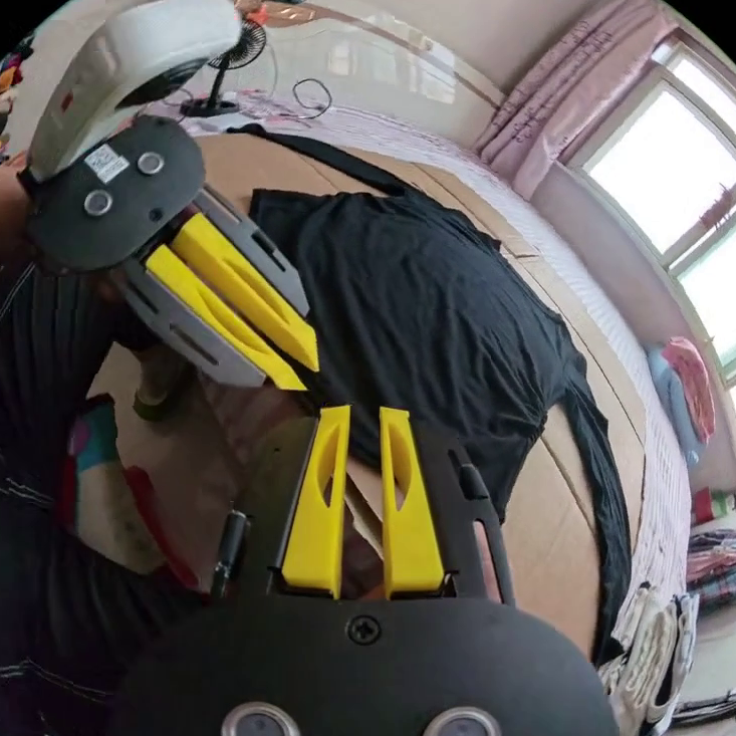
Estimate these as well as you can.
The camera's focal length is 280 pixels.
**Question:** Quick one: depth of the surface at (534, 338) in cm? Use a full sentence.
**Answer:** The camera sees the surface at (534, 338) at a depth of 70.4 centimeters.

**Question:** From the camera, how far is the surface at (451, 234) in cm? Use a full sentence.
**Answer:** The scene depth at the surface at (451, 234) is 83.0 centimeters.

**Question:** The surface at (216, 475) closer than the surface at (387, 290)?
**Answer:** No.

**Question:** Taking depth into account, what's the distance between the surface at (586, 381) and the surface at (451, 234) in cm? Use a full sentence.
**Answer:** The real-world distance between the surface at (586, 381) and the surface at (451, 234) is approximately 63.3 centimeters.

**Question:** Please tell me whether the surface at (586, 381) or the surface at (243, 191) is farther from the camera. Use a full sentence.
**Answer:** Of the pair the surface at (586, 381) and the surface at (243, 191), the one farther out is the surface at (586, 381).

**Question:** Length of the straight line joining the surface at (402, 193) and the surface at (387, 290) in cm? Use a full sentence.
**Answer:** The real-world distance between the surface at (402, 193) and the surface at (387, 290) is approximately 50.4 centimeters.

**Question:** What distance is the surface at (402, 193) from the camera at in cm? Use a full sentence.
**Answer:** The distance between the lens and the surface at (402, 193) is 81.5 centimeters.

